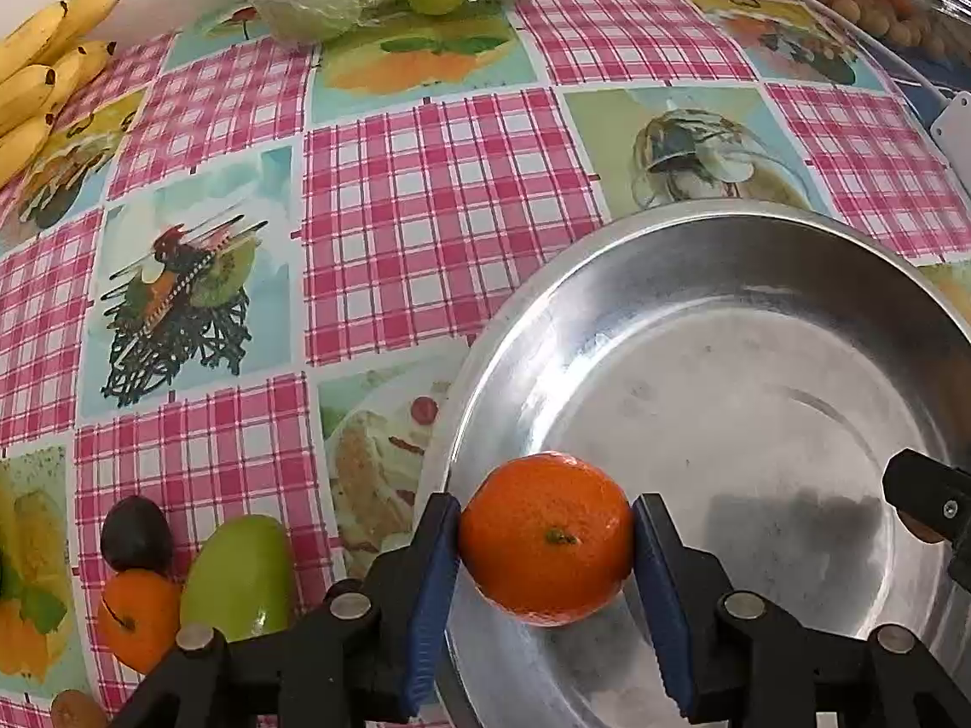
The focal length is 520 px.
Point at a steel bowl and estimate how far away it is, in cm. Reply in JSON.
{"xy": [714, 267], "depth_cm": 18.0}
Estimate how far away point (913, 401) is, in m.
0.177
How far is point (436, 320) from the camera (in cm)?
18.3
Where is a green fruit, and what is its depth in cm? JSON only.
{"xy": [237, 578], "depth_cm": 12.1}
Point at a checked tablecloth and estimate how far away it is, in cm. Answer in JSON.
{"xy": [423, 216], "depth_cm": 19.8}
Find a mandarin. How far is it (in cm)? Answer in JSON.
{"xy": [548, 537], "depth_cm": 10.1}
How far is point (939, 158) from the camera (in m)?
0.244
